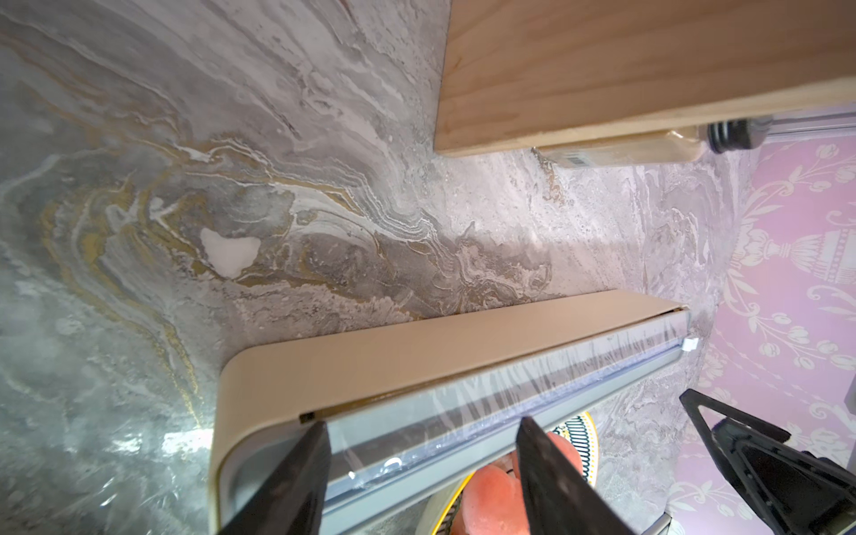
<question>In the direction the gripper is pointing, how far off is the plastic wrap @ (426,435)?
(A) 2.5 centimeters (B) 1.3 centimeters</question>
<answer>(B) 1.3 centimeters</answer>
